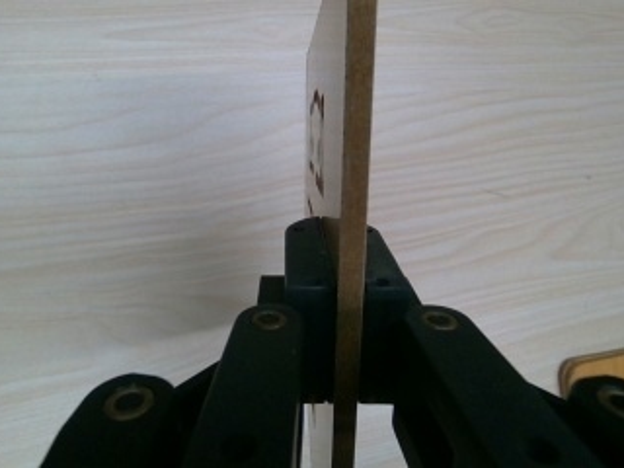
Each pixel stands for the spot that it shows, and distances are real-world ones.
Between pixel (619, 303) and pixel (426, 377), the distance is 36cm.
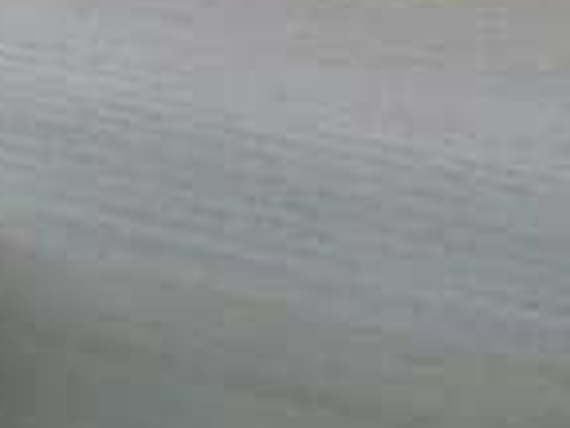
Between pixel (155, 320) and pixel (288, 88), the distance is 4cm.
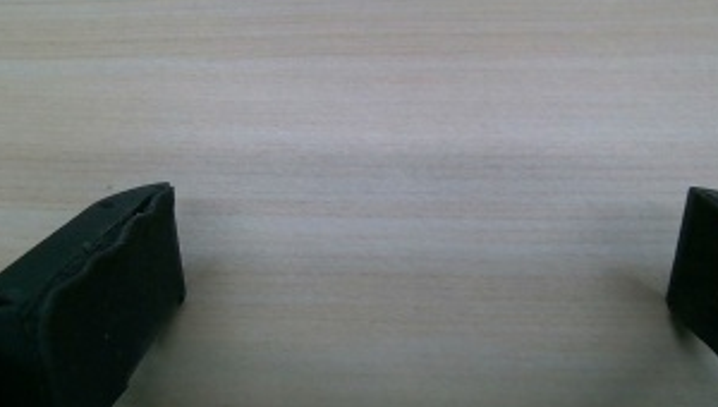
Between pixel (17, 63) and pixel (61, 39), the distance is 1cm.
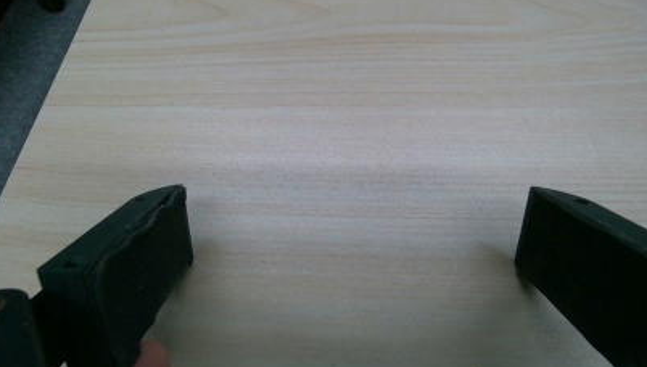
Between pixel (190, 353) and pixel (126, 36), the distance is 12cm.
